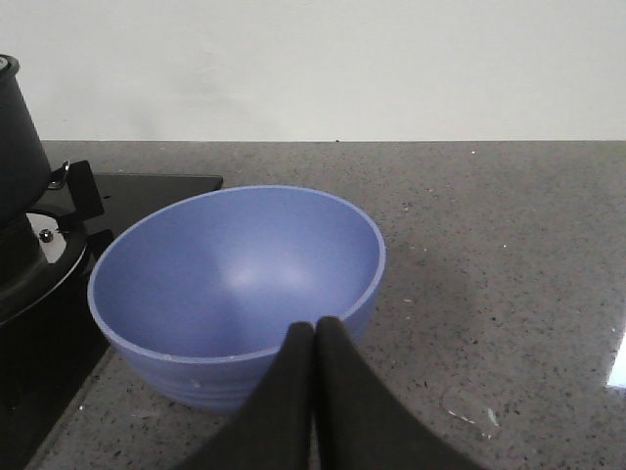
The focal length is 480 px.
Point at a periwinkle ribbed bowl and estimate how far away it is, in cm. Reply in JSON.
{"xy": [199, 291], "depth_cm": 30.7}
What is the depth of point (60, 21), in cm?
52.8
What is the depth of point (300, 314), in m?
0.293
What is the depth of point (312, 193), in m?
0.298
